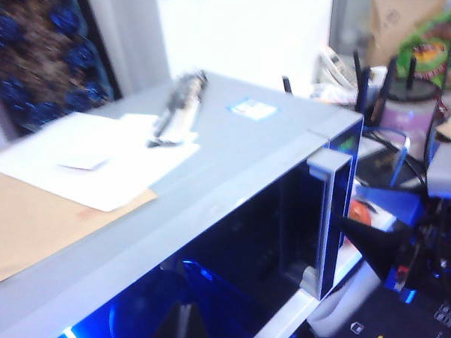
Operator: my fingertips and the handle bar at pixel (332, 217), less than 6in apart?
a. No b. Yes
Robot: a. No
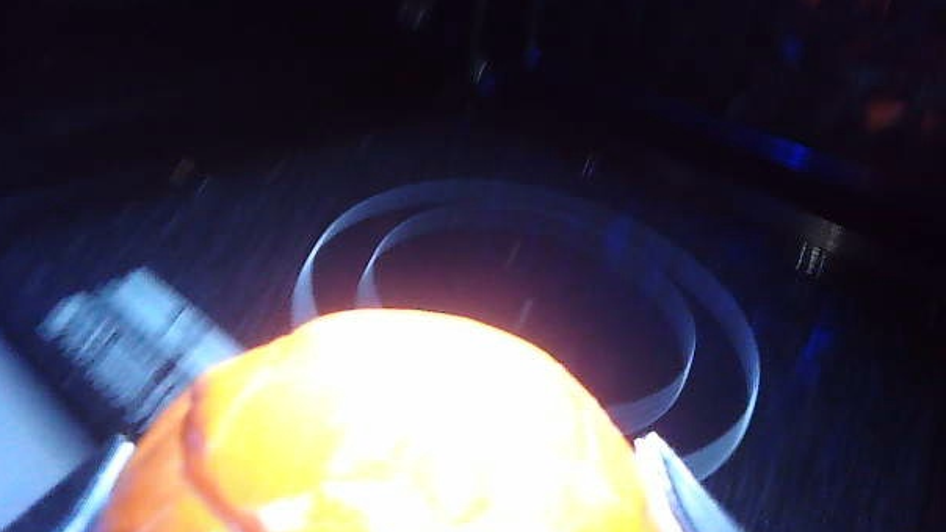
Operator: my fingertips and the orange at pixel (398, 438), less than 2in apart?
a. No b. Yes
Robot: b. Yes
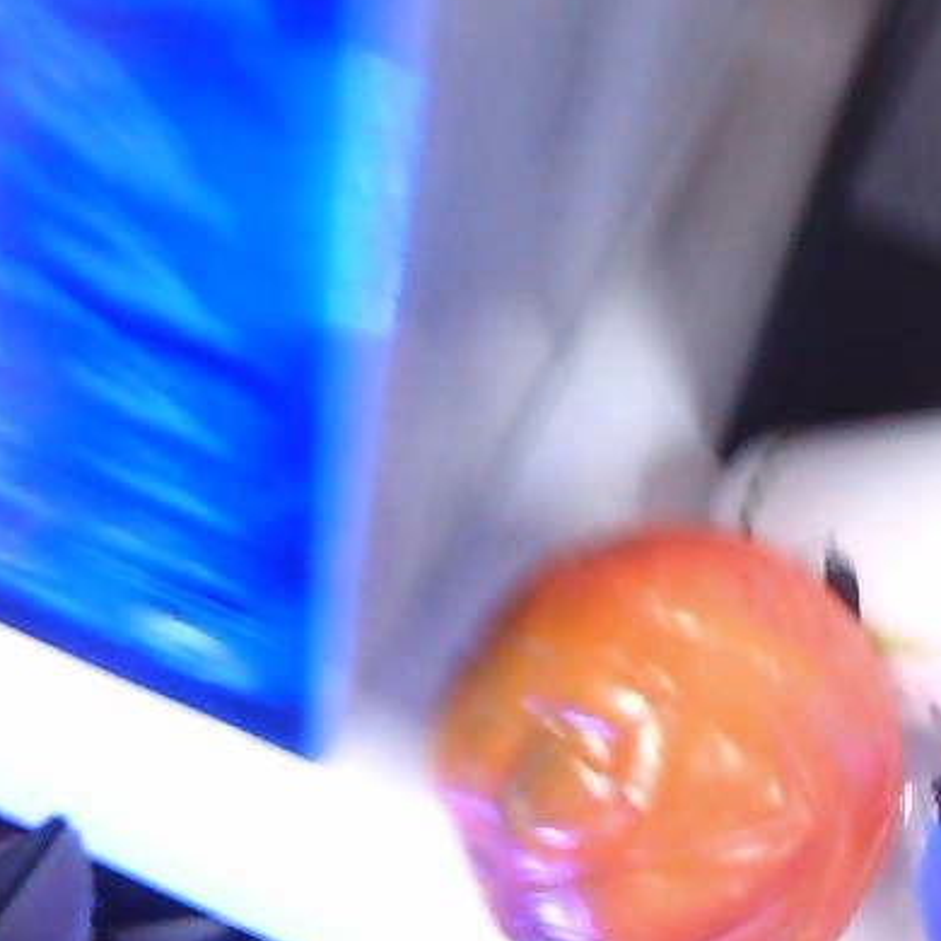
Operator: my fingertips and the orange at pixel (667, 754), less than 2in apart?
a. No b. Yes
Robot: a. No
